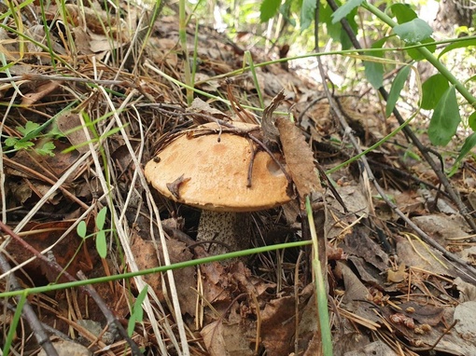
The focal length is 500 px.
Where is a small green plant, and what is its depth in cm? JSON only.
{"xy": [98, 233], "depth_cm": 25.8}
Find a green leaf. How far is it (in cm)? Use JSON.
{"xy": [444, 118], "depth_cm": 38.4}
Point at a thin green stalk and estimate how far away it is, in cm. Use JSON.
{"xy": [373, 145], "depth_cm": 35.2}
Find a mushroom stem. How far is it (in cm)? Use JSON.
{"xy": [224, 231], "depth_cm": 34.8}
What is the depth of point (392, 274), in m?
0.368
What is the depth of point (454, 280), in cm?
36.5
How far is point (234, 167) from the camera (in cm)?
30.4
